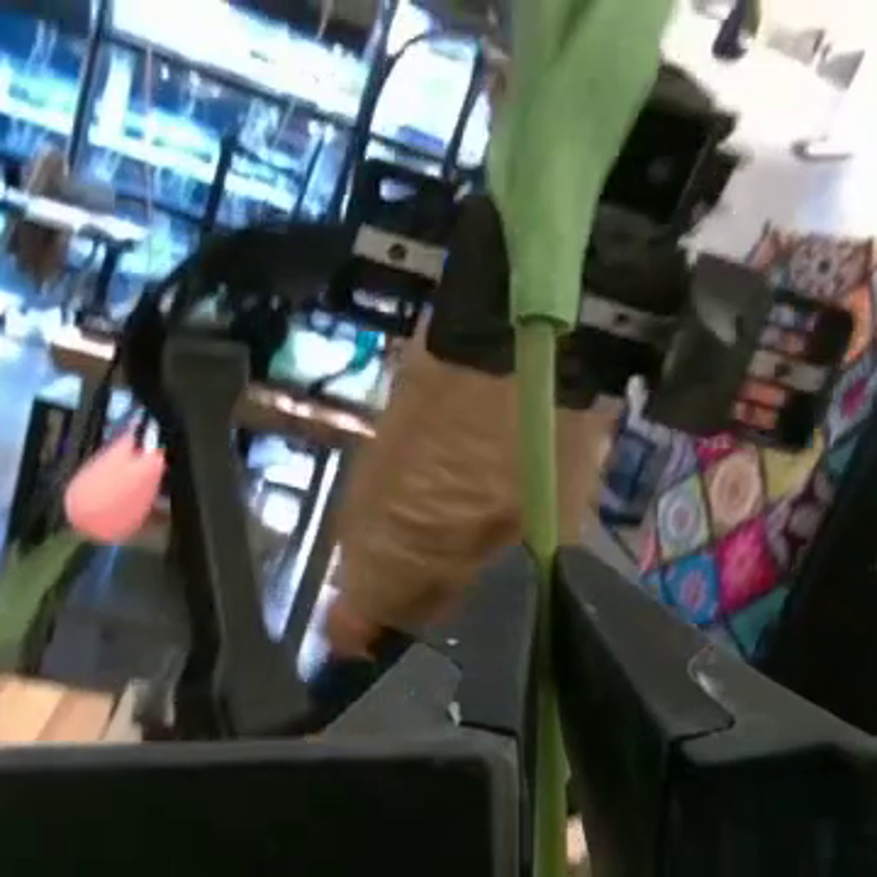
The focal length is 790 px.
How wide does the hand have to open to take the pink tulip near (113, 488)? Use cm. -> Approximately 3.6 centimetres.
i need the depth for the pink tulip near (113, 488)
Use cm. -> Maybe 34.2 centimetres.
